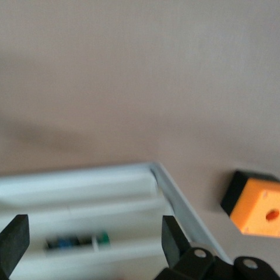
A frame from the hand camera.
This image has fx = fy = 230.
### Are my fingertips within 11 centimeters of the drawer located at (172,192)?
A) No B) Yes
A

